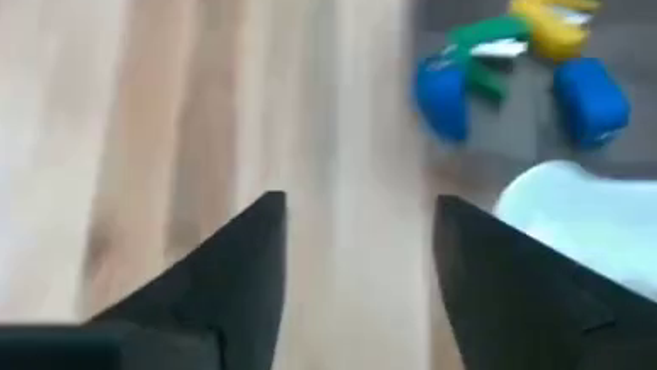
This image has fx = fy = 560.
The forward offset of the small blue block at pixel (x=593, y=102) from the gripper's fingertips along the tool axis is 13 centimeters.
Measured left/right from the fingertips, the small blue block at pixel (x=593, y=102) sits 11 centimeters right.
